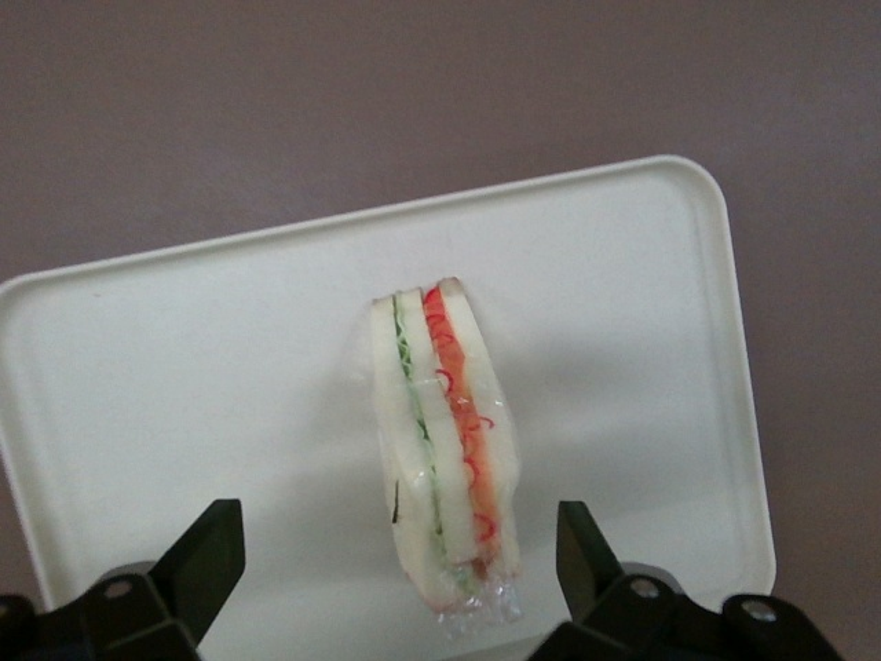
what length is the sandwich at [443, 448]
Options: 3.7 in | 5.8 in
5.8 in
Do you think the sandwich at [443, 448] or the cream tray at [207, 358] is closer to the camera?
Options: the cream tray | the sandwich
the sandwich
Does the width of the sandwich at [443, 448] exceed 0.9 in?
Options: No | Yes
Yes
